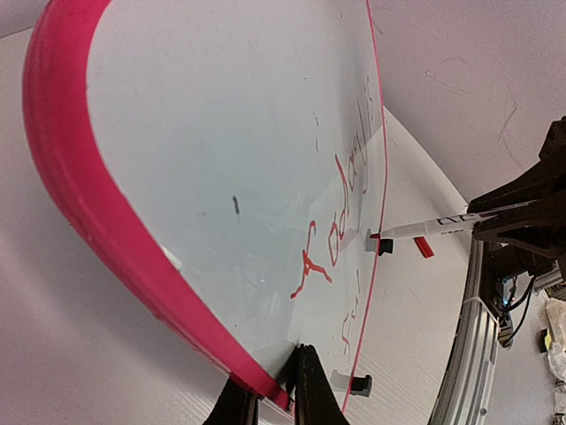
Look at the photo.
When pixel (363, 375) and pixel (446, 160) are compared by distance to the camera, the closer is pixel (363, 375).
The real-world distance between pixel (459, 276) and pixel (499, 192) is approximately 0.35 meters.
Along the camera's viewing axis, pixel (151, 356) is 0.19 meters out.
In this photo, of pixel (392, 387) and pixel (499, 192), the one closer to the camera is pixel (499, 192).
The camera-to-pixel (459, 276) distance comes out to 0.43 meters.
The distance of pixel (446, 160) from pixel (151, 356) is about 0.66 meters.
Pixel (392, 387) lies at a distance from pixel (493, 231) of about 0.22 meters.
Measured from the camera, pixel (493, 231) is 0.15 meters away.
